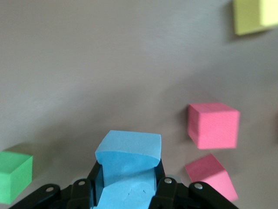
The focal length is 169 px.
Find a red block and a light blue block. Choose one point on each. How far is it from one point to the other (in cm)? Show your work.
Red block: at (213, 126), depth ≈ 26.1 cm
Light blue block: at (128, 168), depth ≈ 13.6 cm
Difference in the image plane ≈ 12.5 cm
Depth difference = 26.1 - 13.6 = 12.5 cm
Total distance = sqrt(difference in the image plane^2 + depth difference^2) = sqrt(12.5^2 + 12.5^2) = 17.7 cm
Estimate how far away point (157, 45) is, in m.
0.289
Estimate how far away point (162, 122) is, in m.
0.321
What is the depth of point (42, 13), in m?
0.280
